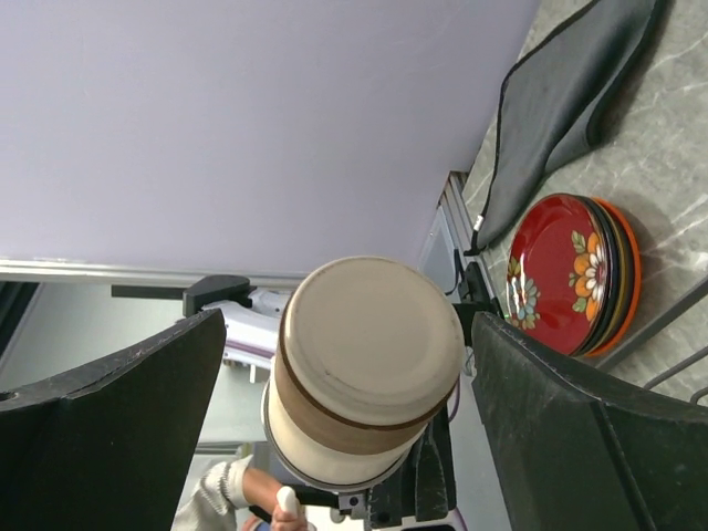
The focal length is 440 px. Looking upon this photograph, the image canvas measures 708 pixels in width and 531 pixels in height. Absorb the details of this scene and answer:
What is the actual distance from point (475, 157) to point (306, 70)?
12.91 inches

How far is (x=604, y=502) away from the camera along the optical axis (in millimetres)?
67

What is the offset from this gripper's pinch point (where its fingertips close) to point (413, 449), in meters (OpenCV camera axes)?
(0.035, 0.091, 0.106)

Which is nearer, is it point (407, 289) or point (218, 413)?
point (407, 289)

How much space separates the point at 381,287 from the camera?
0.161 metres

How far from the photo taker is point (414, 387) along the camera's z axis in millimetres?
140

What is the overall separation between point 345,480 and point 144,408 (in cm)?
11.7

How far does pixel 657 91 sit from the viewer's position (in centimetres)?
35.8

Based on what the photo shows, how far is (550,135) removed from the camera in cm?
47.0

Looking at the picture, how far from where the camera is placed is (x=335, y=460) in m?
0.166

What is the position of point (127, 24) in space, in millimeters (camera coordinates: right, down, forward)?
(-318, -323, 583)

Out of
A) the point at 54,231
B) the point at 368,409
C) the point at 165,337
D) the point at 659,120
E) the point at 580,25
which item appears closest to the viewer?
the point at 165,337

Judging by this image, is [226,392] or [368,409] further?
[226,392]

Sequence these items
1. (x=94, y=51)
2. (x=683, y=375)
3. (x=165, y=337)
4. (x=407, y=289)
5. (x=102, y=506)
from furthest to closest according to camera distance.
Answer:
(x=94, y=51), (x=683, y=375), (x=407, y=289), (x=165, y=337), (x=102, y=506)

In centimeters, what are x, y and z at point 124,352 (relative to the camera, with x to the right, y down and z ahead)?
(-5.6, 2.1, 10.1)

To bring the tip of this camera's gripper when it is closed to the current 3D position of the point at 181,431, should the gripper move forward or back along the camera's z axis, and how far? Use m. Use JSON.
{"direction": "back", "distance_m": 0.037}

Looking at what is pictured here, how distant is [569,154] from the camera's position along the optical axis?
0.448 m

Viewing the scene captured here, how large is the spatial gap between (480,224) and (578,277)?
9.72 inches

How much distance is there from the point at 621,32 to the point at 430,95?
0.328 m

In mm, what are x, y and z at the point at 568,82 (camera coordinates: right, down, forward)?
(214, -188, 449)

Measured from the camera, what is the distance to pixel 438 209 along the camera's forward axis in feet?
2.802

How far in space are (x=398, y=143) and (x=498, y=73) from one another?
0.188 meters

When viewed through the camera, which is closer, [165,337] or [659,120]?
[165,337]

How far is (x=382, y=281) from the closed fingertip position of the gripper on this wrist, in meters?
0.022

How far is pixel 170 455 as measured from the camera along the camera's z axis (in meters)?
0.106

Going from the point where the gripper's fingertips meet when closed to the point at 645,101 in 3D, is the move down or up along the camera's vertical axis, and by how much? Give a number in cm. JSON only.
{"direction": "up", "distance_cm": 15.7}

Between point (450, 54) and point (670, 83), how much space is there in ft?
1.157
